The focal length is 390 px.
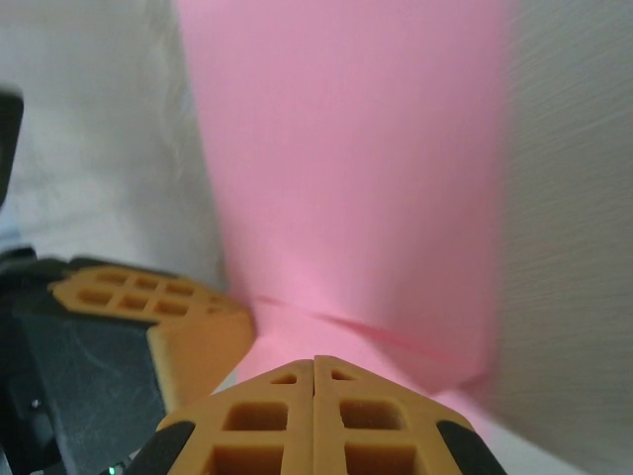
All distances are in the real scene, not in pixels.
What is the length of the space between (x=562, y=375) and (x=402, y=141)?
0.055 m

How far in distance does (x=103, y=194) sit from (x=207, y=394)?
16.0cm

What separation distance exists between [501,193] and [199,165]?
0.353ft

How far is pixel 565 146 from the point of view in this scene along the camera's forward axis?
2.45 inches

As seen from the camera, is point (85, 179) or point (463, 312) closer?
point (463, 312)

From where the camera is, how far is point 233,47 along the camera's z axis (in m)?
0.112

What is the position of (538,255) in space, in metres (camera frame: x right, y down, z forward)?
(0.041, 0.004, 0.070)

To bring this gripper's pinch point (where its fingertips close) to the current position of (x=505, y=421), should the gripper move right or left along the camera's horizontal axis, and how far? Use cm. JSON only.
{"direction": "right", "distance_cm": 4.1}

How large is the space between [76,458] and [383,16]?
145mm

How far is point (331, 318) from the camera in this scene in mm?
116

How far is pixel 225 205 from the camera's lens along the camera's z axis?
139 mm

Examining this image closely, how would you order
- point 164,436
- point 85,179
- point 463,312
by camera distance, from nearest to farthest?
point 164,436 < point 463,312 < point 85,179

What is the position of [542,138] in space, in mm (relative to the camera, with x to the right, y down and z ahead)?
(38, -16, 64)

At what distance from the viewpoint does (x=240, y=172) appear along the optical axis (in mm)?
127

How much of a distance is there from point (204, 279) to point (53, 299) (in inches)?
2.42

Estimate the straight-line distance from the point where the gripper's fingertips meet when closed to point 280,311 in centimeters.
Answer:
4.3

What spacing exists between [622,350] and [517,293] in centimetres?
1.8

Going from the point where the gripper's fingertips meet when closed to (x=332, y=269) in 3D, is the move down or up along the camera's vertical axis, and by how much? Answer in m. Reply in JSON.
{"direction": "up", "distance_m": 0.024}

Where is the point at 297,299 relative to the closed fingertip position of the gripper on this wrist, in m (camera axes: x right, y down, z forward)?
(-0.006, -0.013, 0.031)

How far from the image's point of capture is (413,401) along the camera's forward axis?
70mm

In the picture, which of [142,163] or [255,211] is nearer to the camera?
[255,211]

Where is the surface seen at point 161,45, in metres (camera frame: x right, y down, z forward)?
(-0.055, -0.068, 0.138)

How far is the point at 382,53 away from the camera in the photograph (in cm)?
8.0

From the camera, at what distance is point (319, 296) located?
11.7cm

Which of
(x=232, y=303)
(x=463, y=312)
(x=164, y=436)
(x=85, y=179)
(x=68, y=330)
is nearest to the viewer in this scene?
(x=164, y=436)

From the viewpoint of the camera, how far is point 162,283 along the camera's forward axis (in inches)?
5.74

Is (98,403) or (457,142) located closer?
(457,142)
